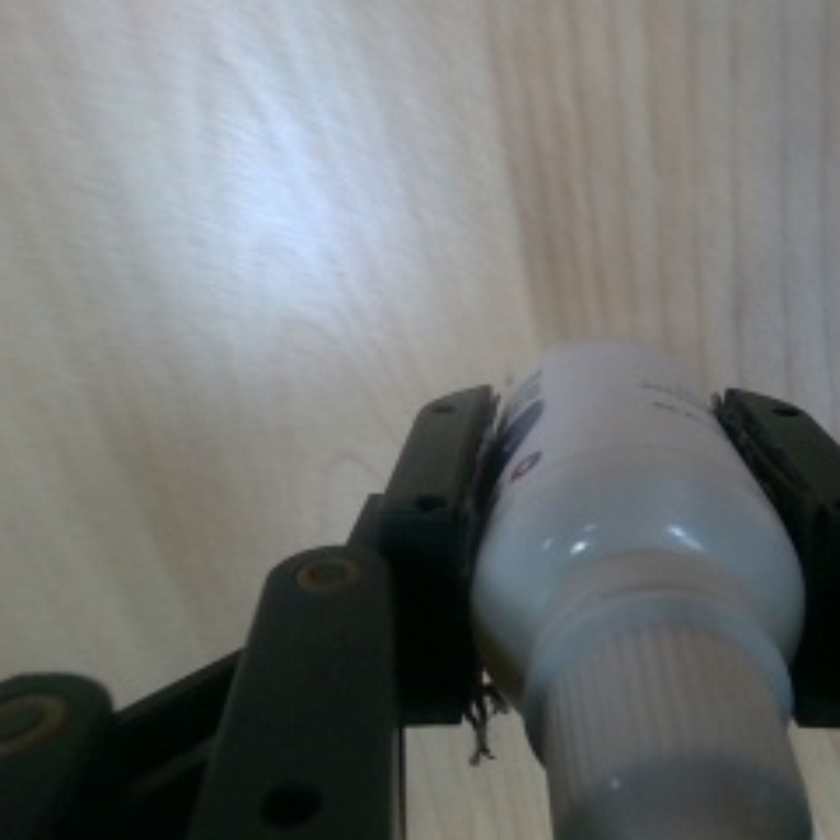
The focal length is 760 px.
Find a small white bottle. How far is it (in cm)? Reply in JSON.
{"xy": [638, 596], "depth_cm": 6.5}
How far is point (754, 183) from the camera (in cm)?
13.6
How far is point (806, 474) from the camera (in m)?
0.08
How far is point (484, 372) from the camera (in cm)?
15.0
